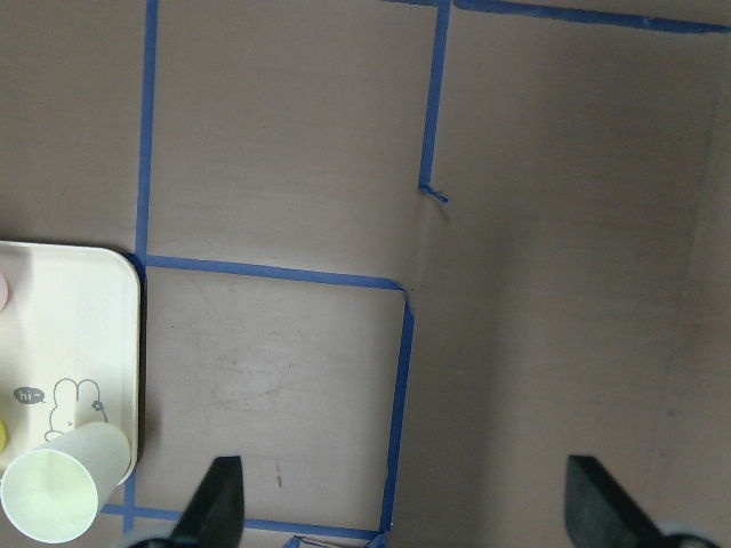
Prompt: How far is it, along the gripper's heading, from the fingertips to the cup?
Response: 283 millimeters

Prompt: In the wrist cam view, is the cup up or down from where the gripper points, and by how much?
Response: Down by 159 millimeters

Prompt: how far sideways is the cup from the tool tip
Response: Left by 286 millimeters

